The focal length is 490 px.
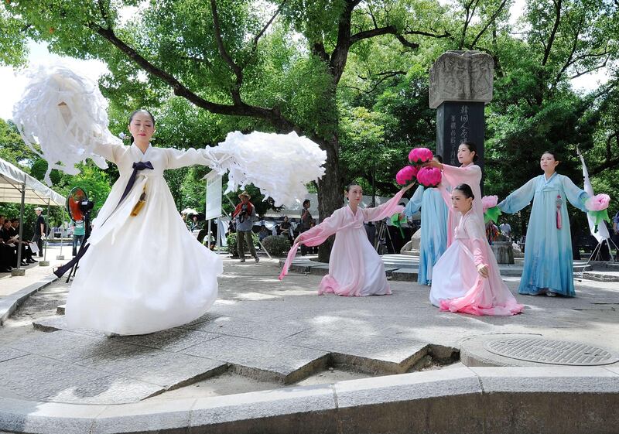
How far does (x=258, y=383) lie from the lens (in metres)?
3.24

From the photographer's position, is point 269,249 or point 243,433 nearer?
point 243,433

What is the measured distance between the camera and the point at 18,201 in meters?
14.6

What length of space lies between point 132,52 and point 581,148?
14.8m

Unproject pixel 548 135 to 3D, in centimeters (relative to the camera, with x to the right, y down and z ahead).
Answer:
(841, -285, 1720)

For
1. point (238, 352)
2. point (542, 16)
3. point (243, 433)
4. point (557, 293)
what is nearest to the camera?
point (243, 433)

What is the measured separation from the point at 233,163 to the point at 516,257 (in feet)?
42.7

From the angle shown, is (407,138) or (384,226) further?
(407,138)

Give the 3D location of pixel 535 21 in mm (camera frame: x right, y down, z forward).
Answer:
(9184, -7944, 19891)

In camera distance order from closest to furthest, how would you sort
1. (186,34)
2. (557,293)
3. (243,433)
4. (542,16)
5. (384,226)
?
(243,433) → (557,293) → (186,34) → (384,226) → (542,16)

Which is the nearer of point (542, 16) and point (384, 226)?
point (384, 226)

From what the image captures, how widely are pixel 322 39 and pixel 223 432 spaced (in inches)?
435

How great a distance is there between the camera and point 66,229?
38125 mm

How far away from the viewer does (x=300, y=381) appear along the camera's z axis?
325 centimetres

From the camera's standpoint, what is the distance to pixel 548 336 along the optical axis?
4.13 meters

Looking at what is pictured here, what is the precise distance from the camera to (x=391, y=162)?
20.9 metres

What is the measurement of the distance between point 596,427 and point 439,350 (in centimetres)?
121

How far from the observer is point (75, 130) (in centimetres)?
377

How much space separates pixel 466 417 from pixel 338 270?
4616 millimetres

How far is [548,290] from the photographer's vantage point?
693cm

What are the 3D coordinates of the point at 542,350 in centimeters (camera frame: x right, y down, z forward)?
(168, 97, 354)

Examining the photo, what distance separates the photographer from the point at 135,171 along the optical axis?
433 centimetres

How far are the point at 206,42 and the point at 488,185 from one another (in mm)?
11683
